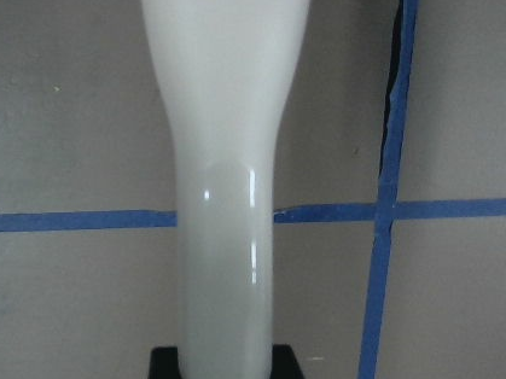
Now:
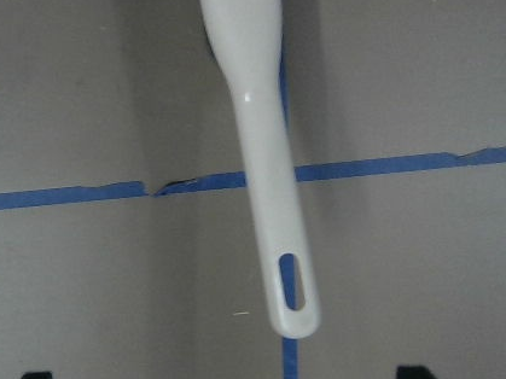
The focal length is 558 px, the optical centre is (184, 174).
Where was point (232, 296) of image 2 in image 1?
[306, 340]
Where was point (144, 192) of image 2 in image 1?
hidden
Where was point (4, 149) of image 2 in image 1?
[62, 163]
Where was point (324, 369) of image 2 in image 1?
out of view
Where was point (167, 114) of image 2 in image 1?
hidden
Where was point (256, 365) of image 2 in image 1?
out of view
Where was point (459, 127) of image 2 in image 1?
out of view
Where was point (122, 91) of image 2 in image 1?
hidden
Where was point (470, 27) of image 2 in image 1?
out of view
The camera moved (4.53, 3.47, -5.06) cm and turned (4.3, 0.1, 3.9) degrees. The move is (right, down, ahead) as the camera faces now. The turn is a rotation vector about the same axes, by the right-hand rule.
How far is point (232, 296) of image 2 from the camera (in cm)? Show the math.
In image 1: (306, 340)
Lens distortion: small
Corrected for the turn = (306, 340) rotated by (-4.3, -0.1, -3.9) degrees = (321, 378)
Shift in x = 321 - 232 = 89 px
Pixels from centre = 321 - 184 = 137 px
Depth = (focal length · move right - pixels from centre · move ahead) / shift = (558 · 4.53 - 137 · (-5.06)) / 89 = (2527.74 - (-693.22)) / 89 = 3220.96 / 89 = 36.2 cm
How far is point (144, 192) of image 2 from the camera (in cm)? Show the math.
In image 1: hidden, so can't triangulate
Depth by eye ≈ 34.0 cm
